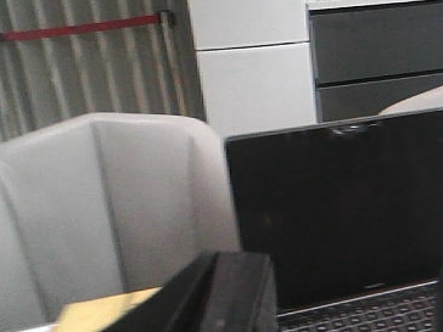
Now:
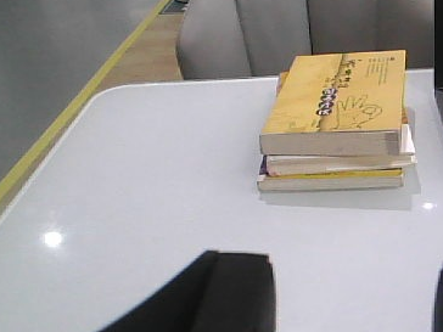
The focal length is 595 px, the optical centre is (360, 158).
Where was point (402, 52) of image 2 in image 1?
hidden
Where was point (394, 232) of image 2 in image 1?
out of view
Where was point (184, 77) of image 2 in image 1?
out of view
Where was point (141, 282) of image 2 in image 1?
out of view
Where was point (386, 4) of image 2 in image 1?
[202, 206]
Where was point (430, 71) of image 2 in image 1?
hidden
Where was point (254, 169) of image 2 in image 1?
out of view
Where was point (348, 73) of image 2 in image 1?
out of view
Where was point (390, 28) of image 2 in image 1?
[210, 231]
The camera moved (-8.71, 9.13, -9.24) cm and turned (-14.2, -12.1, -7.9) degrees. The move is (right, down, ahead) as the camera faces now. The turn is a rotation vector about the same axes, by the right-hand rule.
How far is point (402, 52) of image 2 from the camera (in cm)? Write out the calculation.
In image 1: hidden, so can't triangulate
Depth by eye ≈ 75.6 cm
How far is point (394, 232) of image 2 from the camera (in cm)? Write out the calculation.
In image 1: out of view, so can't triangulate
Depth by eye ≈ 56.3 cm
